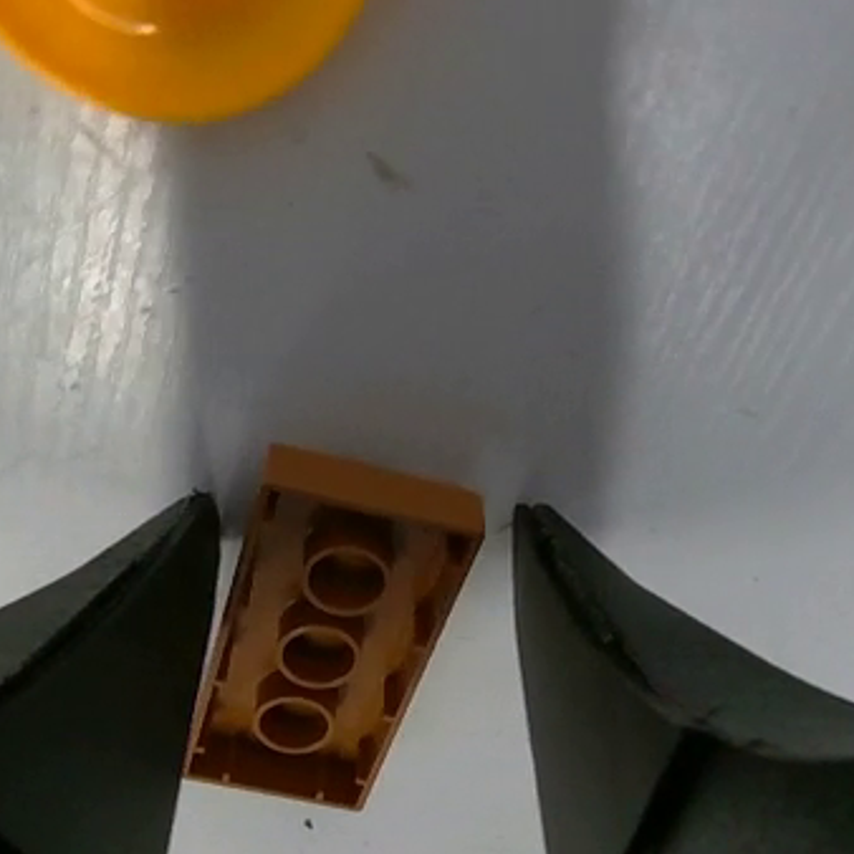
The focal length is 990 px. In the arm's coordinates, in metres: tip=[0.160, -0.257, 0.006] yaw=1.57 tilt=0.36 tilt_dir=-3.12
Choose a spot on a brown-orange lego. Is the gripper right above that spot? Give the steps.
Brown-orange lego: pixel (357, 552)
Where the gripper would land: (361, 517)
Offset right in the image ≈ 0.000 m
Offset up in the image ≈ -0.002 m
Image right, in the arm's axes = (cos(yaw), sin(yaw)) = (cos(1.57), sin(1.57)) = (0.001, 1.000)
Image up, in the arm's axes = (-sin(yaw), cos(yaw)) = (-1.000, 0.001)
Move = offset right × image right + offset up × image up = 0.000 × (0.001, 1.000) + (-0.002) × (-1.000, 0.001) = (0.002, 0.000) m
New position = tip + move = (0.160, -0.257) + (0.002, 0.000) = (0.162, -0.257) m
Length of the move = √(0.002² + 0.000²) = 0.002 m
Lined up (within 0.02 m)? 0.002 < 0.02, so yes
